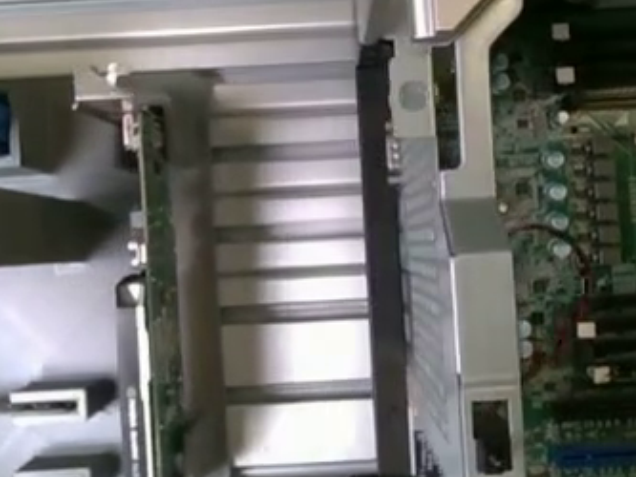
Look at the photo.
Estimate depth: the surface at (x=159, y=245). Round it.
31 cm
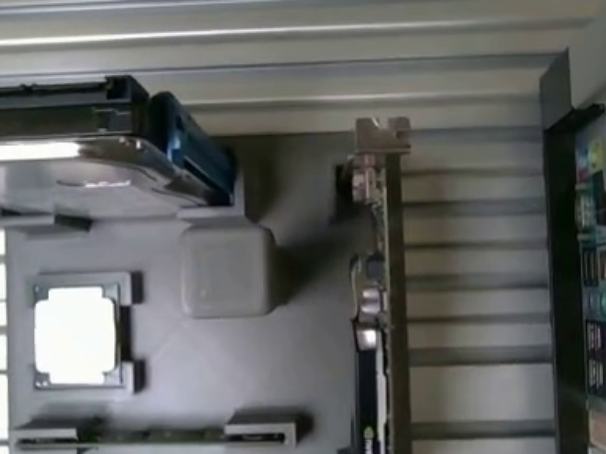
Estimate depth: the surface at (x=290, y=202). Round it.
33 cm
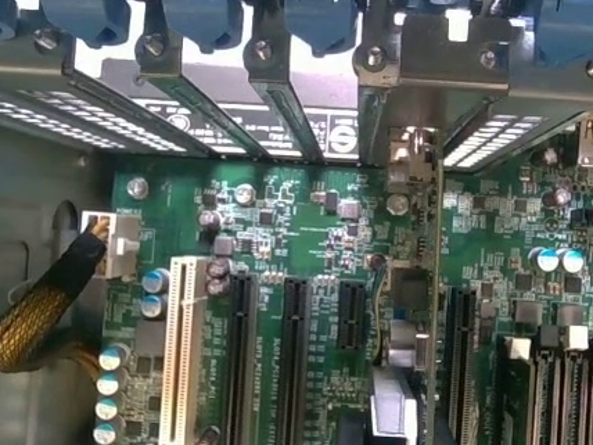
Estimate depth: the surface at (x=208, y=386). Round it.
21 cm
